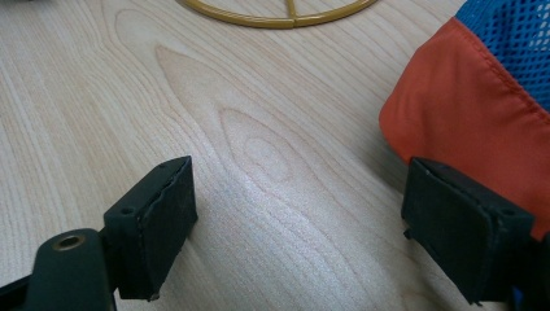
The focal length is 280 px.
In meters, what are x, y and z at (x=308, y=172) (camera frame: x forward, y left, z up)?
(0.110, -0.013, -0.007)

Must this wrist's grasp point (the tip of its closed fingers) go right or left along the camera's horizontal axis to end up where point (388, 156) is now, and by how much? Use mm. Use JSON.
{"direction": "right", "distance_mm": 37}

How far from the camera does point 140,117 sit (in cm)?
12.4

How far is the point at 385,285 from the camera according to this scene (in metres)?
0.090

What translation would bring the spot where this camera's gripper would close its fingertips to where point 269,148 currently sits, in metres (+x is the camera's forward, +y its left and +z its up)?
(0.003, 0.011, 0.009)

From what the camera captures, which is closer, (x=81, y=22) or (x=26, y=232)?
(x=26, y=232)

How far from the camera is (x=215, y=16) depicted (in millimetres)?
155

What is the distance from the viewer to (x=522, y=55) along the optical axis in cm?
7.6

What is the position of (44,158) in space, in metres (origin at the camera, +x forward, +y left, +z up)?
(0.114, 0.094, -0.001)

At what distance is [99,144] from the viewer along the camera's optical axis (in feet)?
0.384

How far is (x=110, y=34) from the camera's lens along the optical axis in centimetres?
15.2

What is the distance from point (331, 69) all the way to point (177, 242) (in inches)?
4.15

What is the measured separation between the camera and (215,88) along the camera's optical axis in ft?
0.433

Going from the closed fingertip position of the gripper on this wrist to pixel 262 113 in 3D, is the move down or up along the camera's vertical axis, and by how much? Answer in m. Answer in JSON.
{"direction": "up", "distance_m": 0.025}

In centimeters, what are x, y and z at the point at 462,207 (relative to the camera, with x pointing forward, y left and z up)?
(6.4, -4.3, -1.2)

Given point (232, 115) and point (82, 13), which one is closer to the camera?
point (232, 115)

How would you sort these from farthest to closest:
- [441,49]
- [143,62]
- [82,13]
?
[82,13] > [143,62] > [441,49]

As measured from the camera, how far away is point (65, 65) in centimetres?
14.0

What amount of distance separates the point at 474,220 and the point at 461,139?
0.035m

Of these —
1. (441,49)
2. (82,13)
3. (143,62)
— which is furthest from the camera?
(82,13)

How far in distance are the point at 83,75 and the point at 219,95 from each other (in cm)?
6.9

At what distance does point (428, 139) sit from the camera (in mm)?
91

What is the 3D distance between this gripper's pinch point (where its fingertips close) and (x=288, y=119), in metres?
0.024

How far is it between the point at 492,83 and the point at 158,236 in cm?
9.8

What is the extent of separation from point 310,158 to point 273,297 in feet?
0.171

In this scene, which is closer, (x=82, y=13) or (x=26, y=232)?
(x=26, y=232)
